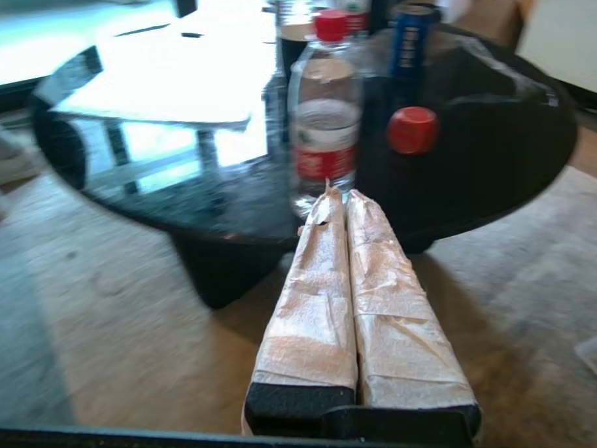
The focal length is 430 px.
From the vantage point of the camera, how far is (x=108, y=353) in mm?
820

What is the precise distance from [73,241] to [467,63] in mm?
977

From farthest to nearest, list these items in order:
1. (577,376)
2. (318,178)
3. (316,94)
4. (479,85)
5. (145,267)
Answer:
(145,267), (577,376), (479,85), (318,178), (316,94)

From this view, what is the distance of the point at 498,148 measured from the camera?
0.593m

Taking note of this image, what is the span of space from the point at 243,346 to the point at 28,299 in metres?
0.487

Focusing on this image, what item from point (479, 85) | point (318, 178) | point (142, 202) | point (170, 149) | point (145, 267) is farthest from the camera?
point (145, 267)

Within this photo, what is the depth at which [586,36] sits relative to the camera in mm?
1534

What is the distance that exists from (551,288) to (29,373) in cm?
110.7

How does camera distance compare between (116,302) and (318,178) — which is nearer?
(318,178)

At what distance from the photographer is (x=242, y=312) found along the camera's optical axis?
90.3 cm

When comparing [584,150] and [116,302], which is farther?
[584,150]

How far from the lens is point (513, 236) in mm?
1096

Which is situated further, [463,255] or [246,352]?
[463,255]

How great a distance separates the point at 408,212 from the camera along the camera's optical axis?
1.594 feet

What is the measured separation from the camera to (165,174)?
53.7 cm

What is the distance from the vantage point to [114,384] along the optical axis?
77.4cm

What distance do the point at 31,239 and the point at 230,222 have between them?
83.0cm

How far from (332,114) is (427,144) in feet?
0.757

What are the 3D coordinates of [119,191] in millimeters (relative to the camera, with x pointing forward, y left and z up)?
(509, 215, 39)

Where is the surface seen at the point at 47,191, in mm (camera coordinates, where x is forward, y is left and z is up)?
(1202, 712, 92)

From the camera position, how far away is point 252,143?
59.5 cm

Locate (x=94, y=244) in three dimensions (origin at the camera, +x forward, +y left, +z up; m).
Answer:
(1.048, 0.504, -0.052)

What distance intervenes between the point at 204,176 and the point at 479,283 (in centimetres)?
72.4
